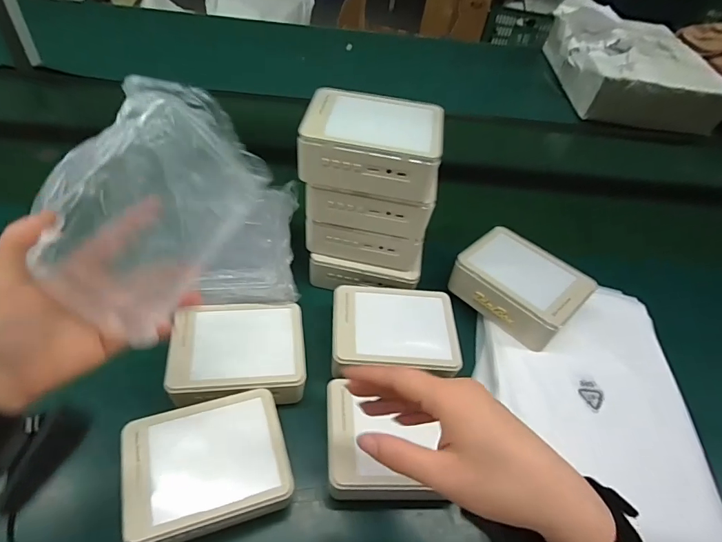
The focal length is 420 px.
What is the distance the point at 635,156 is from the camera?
1.369 meters

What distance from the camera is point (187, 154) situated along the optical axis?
1.006 ft

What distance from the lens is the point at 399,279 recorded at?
536 mm

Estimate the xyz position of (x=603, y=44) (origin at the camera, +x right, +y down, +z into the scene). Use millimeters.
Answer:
(585, -554, 1091)

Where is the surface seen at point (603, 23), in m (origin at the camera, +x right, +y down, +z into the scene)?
(0.592, -0.612, 1.102)

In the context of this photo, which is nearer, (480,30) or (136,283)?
(136,283)

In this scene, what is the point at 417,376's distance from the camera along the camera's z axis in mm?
279

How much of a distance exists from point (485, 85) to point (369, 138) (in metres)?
0.938

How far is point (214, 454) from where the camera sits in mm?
457

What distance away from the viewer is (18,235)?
0.237 meters

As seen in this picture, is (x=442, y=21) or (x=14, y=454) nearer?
(x=14, y=454)

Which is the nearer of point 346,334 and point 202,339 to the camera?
point 346,334

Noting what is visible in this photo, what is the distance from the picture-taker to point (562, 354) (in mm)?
527

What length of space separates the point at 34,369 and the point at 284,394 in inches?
9.00

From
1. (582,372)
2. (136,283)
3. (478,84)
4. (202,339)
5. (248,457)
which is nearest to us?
(136,283)

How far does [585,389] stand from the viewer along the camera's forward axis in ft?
1.649

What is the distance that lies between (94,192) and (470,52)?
1.131 metres

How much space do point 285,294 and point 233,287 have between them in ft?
0.198

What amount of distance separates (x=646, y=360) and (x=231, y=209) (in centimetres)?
49.9

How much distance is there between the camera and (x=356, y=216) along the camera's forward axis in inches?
18.99

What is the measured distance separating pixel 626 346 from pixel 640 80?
0.670m

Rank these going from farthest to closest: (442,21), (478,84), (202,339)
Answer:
(442,21) > (478,84) > (202,339)

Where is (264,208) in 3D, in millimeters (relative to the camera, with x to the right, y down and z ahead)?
(-119, -76, 503)
